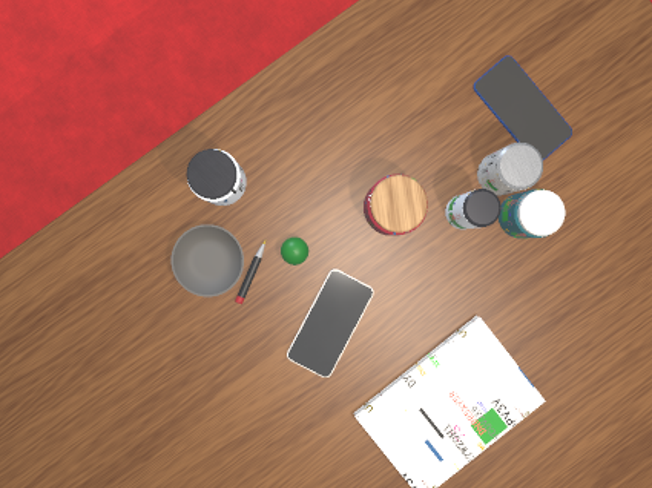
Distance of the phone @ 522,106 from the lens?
1.110 m.
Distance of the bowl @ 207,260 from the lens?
1.102 m.
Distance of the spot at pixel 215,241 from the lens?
1.102 m.
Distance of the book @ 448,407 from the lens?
1.092 m.
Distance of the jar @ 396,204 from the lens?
1.013 m.
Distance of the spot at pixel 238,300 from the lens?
1.094 m.
